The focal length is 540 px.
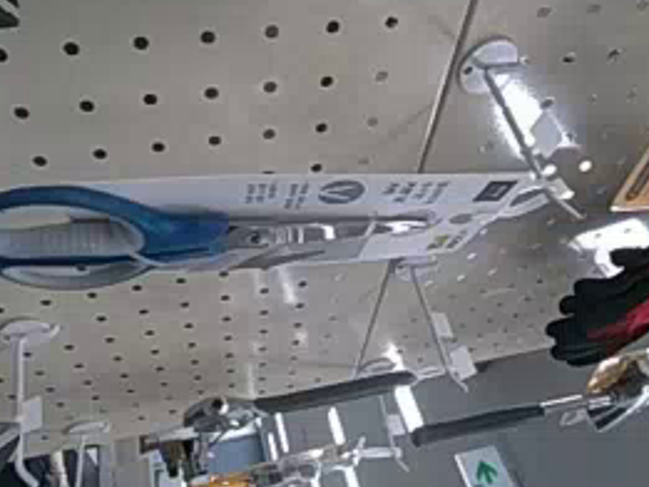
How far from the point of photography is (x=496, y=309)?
1.728ft

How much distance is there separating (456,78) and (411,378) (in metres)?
0.192

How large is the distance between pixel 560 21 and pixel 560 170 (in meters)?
0.126

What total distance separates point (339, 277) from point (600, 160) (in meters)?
0.199

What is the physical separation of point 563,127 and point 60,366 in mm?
390

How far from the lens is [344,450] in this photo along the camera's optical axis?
19.43 inches

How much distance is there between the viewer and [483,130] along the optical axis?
33.0cm

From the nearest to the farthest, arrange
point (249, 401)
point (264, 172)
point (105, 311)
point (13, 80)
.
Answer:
1. point (13, 80)
2. point (264, 172)
3. point (249, 401)
4. point (105, 311)

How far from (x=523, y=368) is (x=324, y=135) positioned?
250.1 centimetres

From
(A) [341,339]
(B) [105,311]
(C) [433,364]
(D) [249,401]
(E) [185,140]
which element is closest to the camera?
(E) [185,140]

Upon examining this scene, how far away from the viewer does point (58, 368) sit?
1.303ft

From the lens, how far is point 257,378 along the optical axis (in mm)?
504

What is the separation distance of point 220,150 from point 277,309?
6.69 inches

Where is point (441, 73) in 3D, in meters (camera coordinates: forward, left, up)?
(0.286, -0.061, 0.090)

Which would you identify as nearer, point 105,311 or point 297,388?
point 105,311

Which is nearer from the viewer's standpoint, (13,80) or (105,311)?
(13,80)

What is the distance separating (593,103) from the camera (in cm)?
33.8

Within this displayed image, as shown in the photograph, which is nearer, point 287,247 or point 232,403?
point 287,247

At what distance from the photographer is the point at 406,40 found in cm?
26.4

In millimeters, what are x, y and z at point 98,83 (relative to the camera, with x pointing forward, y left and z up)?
(232, 101, 72)

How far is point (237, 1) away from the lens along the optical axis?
0.223 metres

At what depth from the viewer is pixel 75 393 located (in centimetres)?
43.2

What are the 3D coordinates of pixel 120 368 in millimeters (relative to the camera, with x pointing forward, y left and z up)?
(422, 163, -101)
